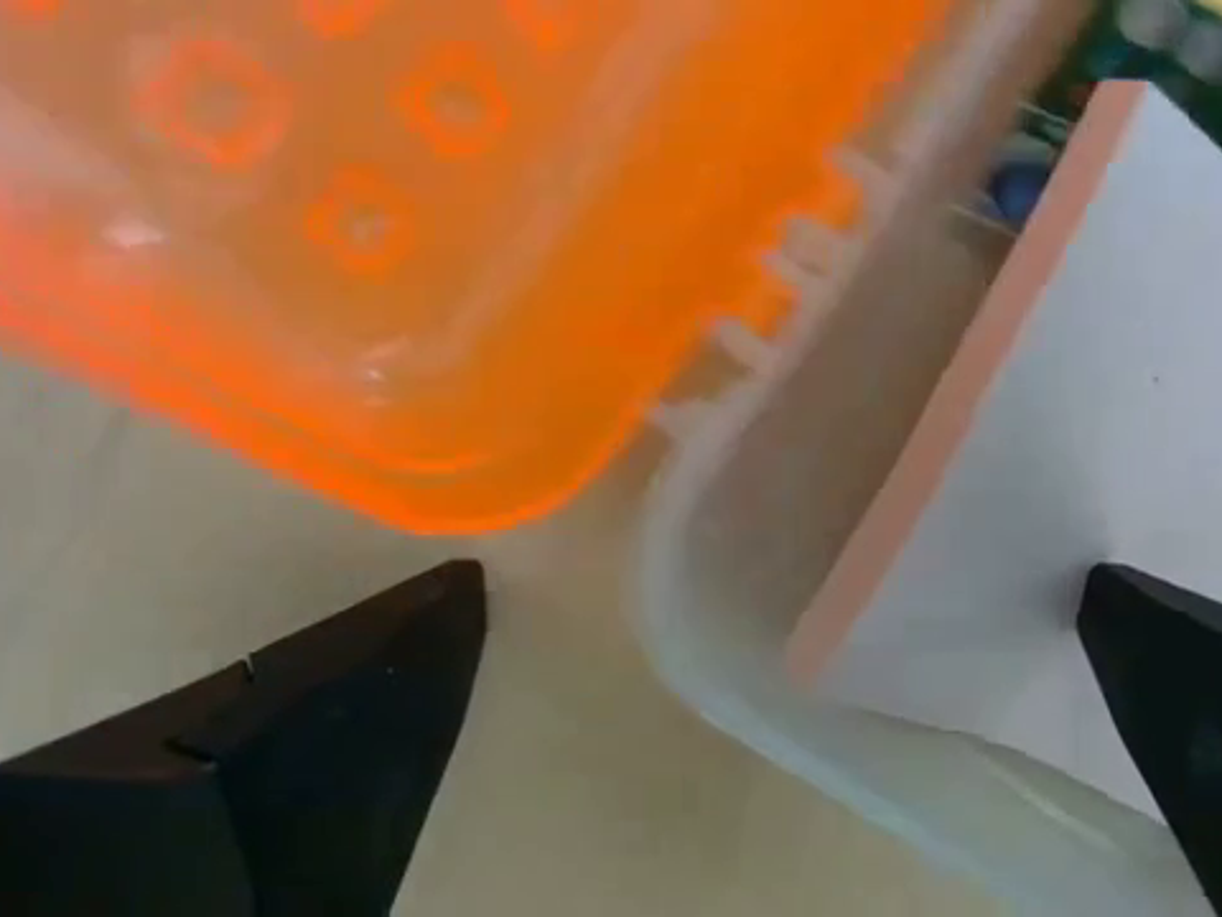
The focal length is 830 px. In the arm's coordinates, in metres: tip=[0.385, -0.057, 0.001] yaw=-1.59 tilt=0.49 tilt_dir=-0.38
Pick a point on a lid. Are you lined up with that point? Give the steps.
Lid: at (375, 225)
Going straight down, the gripper lands at: (770, 607)
Error right in the image: about -0.054 m
Error up in the image: about 0.051 m
Image right, in the arm's axes = (cos(yaw), sin(yaw)) = (cos(-1.59), sin(-1.59)) = (-0.019, -1.000)
Image up, in the arm's axes = (-sin(yaw), cos(yaw)) = (1.000, -0.019)
Move = error right * image right + error up * image up = -0.054 * (-0.019, -1.000) + 0.051 * (1.000, -0.019) = (0.052, 0.053) m
Target = tip + move = (0.385, -0.057) + (0.052, 0.053) = (0.437, -0.004) m
Distance to move = sqrt(0.052^2 + 0.053^2) = 0.074 m
Lined up (within 0.02 m)? 0.074 >= 0.02, so no
